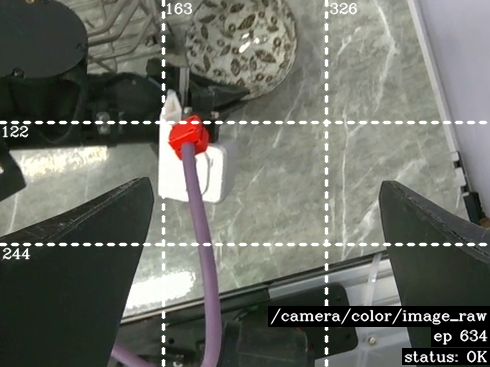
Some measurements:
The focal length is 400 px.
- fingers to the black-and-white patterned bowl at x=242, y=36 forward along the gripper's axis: 28.2 cm
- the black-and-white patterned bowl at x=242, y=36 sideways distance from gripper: 3.5 cm left
